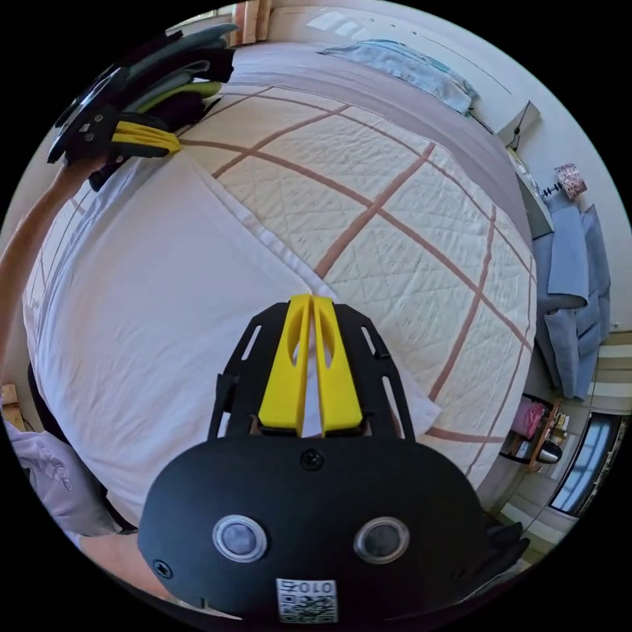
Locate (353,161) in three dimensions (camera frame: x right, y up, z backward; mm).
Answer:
(50, 219, -195)

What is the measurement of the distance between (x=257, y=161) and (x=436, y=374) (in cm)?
34.0

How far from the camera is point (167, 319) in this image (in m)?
0.153

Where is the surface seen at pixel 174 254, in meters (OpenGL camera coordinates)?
(-0.155, 0.072, -0.158)

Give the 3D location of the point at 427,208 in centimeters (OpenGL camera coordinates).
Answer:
(15.3, 15.6, -20.1)

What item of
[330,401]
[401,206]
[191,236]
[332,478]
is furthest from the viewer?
[401,206]

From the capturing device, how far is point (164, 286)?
0.506 feet

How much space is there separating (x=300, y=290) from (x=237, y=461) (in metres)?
0.147

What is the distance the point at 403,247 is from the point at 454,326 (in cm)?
11.3

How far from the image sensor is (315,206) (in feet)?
0.595

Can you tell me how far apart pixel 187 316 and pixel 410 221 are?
0.274m

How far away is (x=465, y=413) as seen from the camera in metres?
0.182

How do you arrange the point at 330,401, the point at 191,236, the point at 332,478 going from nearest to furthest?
the point at 332,478, the point at 330,401, the point at 191,236

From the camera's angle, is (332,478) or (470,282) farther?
(470,282)

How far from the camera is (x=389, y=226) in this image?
189mm

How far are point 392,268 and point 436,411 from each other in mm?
174

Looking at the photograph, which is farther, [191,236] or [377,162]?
[377,162]

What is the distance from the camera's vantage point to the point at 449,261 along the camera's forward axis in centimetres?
19.5

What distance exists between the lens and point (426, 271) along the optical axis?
0.618 ft

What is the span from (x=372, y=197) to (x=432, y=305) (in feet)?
0.488

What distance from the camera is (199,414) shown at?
0.150 m

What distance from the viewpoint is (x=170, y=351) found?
0.495ft

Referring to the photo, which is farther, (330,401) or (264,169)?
(264,169)
